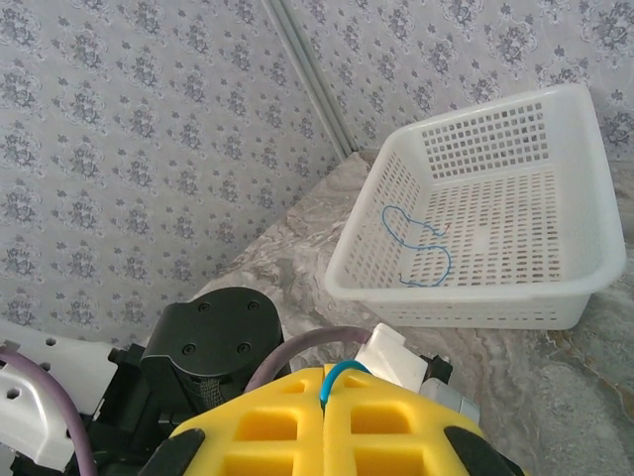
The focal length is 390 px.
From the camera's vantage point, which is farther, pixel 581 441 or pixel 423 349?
pixel 423 349

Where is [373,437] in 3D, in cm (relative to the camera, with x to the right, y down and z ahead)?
(0.9, 3.2, 6.1)

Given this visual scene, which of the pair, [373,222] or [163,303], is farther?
[163,303]

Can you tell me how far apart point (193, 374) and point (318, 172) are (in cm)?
77.8

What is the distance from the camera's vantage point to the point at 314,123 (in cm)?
88.0

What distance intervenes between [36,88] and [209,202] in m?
0.325

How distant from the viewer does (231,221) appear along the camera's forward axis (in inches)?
31.89

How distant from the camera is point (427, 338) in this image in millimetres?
429

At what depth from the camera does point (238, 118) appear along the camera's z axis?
0.772 metres

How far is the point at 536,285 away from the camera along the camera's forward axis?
11.61 inches

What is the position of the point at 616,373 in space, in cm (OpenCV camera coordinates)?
(24.9, 11.3, 32.0)

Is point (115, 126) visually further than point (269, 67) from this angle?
No

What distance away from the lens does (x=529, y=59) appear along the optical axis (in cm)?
50.9

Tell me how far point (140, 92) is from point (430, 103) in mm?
503

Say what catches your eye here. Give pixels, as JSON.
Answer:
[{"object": "coiled blue cable", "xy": [450, 262]}]

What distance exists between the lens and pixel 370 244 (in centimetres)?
48.4

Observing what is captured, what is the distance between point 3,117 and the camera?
0.559 metres

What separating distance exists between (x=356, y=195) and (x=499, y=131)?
275mm
